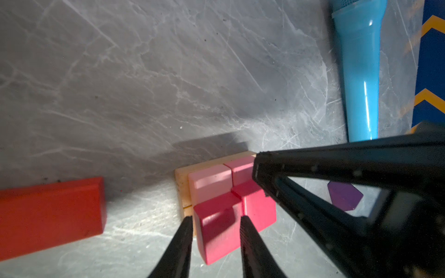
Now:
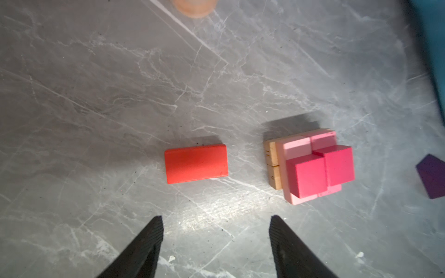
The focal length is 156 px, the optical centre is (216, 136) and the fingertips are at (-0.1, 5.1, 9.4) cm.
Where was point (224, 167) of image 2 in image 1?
[94, 222]
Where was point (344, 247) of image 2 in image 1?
out of view
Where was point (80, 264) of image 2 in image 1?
out of view
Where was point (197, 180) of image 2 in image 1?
[40, 251]
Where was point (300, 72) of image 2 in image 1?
[228, 79]
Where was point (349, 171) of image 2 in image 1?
[271, 216]
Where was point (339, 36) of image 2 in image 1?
[274, 44]
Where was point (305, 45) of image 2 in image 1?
[236, 45]
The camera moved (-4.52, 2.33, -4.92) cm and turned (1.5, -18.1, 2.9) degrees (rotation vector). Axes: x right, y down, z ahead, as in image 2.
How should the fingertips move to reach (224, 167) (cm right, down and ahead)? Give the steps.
In image 1: (94, 222)
Lens distortion: small
Without the rotation = (94, 222) rotated by (-1.5, 18.1, -2.9) degrees = (162, 217)
Disparity in x = 162 - 224 = -62 px
Pixels from centre = 162 - 216 = -54 px
Depth = (focal length * move right - pixels from centre * move ahead) / disparity = (156 * (-4.52) - (-54) * (-4.92)) / (-62) = (-705.12 - 265.68) / (-62) = -970.8 / (-62) = 15.7 cm
Right of the camera ≈ 0.7 cm
Down from the camera ≈ 2.9 cm
From the fingertips = (right, down, depth) - fingertips = (0.7, 2.9, 15.7) - (-0.1, 5.1, 9.4) = (0.8, -2.2, 6.3) cm
Between the fingers? no
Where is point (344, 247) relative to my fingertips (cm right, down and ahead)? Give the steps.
In image 1: out of view, so can't triangulate
Depth by eye ≈ 20.6 cm
Right of the camera ≈ 16.9 cm
Down from the camera ≈ 13.8 cm
From the fingertips = (right, down, depth) - fingertips = (16.9, 13.8, 20.6) - (-0.1, 5.1, 9.4) = (17.0, 8.7, 11.2) cm
Between the fingers? no
